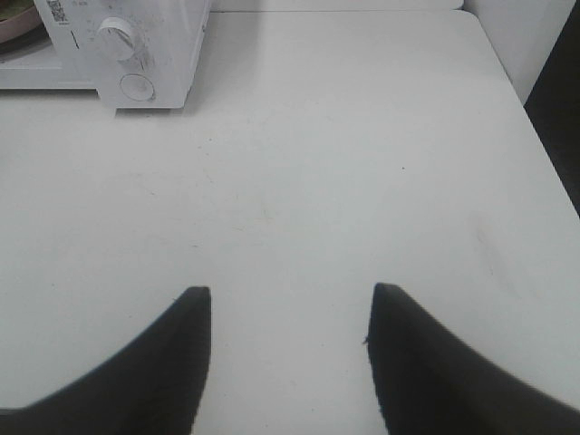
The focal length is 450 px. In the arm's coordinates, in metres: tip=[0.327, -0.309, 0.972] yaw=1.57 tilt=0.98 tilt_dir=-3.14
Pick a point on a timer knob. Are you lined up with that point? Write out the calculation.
Timer knob: pixel (119, 37)
Going straight down, the gripper lands: below the image
Gap right in the image ~ -0.155 m
Gap up in the image ~ 0.335 m
Image right, in the arm's axes = (cos(yaw), sin(yaw)) = (cos(1.57), sin(1.57)) = (0.001, 1.000)
Image up, in the arm's axes = (-sin(yaw), cos(yaw)) = (-1.000, 0.001)
Move = gap right * image right + gap up * image up = -0.155 * (0.001, 1.000) + 0.335 * (-1.000, 0.001) = (-0.335, -0.155) m
Goal = tip + move = (0.327, -0.309) + (-0.335, -0.155) = (-0.008, -0.464) m
Distance to move = sqrt((-0.335)**2 + (-0.155)**2) = 0.369 m
Lined up (within 0.02 m)? 0.369 >= 0.02, so no
